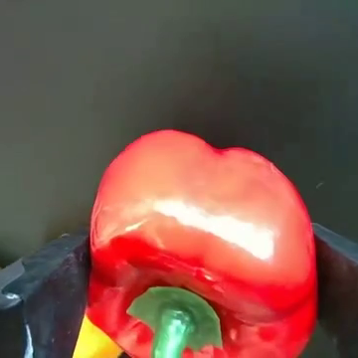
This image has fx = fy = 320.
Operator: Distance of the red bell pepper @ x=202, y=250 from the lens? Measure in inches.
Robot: Approx. 3.0 in.
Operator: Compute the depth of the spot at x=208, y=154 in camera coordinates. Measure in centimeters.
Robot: Approx. 9.4 cm.
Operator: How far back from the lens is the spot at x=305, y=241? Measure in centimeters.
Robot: Approx. 8.4 cm.
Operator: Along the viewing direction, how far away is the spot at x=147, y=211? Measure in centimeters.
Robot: Approx. 7.8 cm.
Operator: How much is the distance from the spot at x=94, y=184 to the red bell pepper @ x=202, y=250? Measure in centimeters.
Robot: Approx. 11.9 cm.
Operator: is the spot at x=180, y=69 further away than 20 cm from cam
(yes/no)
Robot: No.
